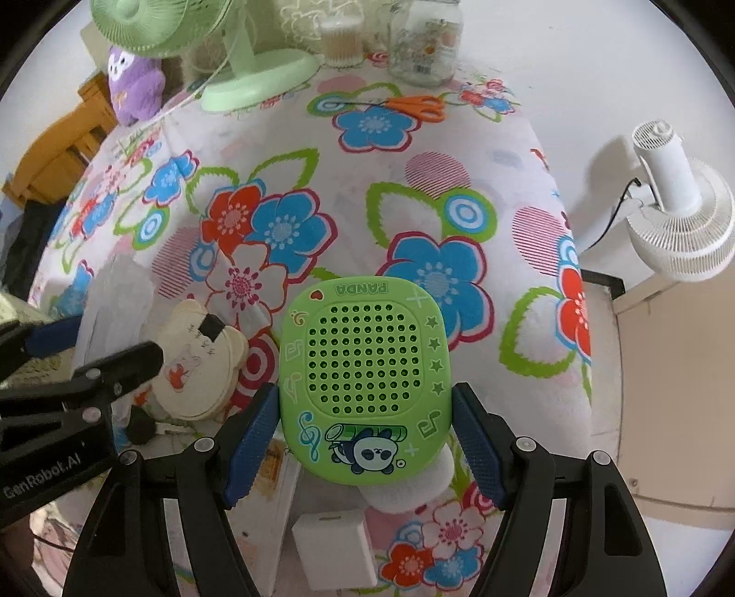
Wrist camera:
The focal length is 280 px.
[INFO] depth reading for the surface at 149,449: 5.7 inches
[INFO] spatial distance the white square block at 330,547 to the surface at 134,412: 6.6 inches
[INFO] more remote of the white oval case at 404,487 and the surface at 341,148: The surface at 341,148
[INFO] camera-to-green perforated panda case at 364,331 distance: 4.7 inches
[INFO] closer one (the surface at 454,349, the white square block at 330,547): The white square block at 330,547
[INFO] range to the surface at 293,551: 5.1 inches
[INFO] the surface at 387,530 camera range: 5.2 inches
[INFO] nearest pick (the surface at 463,97, the surface at 134,412): The surface at 134,412
